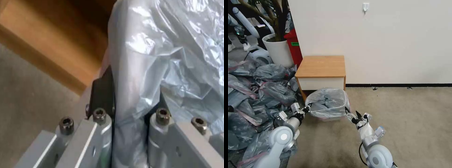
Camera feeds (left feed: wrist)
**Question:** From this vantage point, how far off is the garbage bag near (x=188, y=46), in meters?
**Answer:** ~0.119m

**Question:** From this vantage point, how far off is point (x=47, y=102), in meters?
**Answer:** ~0.446m

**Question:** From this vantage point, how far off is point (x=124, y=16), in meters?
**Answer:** ~0.105m

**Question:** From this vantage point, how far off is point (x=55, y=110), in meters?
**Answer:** ~0.453m

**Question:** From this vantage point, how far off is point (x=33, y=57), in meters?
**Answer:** ~0.427m

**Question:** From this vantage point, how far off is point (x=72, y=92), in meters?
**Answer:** ~0.508m

